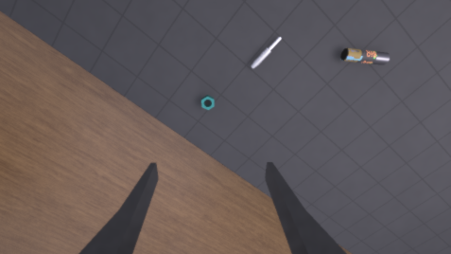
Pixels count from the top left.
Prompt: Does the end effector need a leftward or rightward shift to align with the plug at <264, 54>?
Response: Right

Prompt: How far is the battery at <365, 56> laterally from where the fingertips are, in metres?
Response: Right 0.18 metres

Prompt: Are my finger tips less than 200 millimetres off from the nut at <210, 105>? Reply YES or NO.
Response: YES

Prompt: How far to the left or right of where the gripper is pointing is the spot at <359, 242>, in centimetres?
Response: Right 28 centimetres

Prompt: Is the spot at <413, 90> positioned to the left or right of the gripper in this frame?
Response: Right

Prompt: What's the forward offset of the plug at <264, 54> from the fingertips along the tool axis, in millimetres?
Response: 117 millimetres

